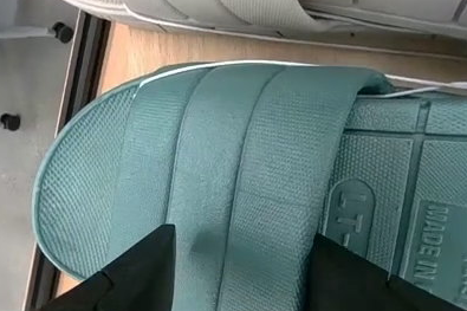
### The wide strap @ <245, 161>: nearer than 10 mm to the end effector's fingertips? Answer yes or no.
no

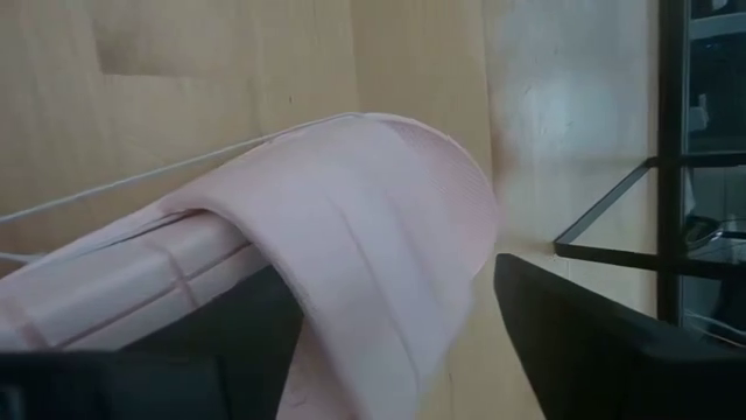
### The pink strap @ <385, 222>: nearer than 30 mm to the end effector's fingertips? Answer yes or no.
yes

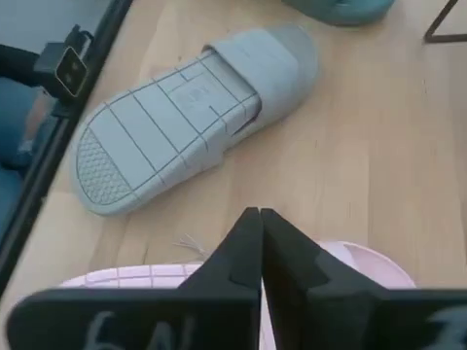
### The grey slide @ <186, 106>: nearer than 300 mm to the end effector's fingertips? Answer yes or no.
yes

